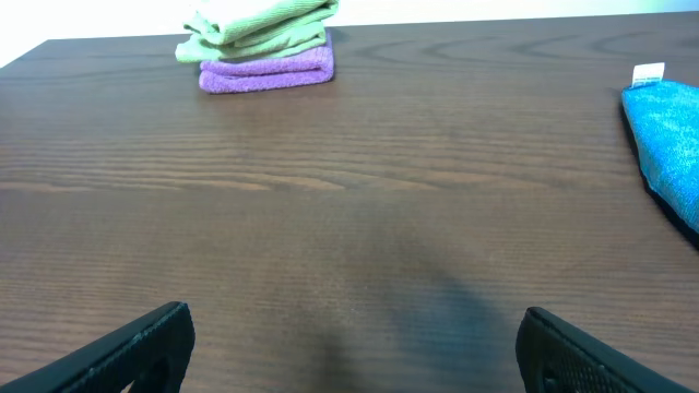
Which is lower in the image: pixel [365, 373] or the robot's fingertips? Pixel [365, 373]
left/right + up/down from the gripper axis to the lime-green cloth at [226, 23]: Left by 128 mm, then up by 73 mm
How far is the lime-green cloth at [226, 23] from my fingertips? ~361 mm
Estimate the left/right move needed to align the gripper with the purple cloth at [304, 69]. Left by 55 mm
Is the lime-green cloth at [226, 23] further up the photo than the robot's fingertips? Yes
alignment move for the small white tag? Right by 312 mm, then up by 28 mm
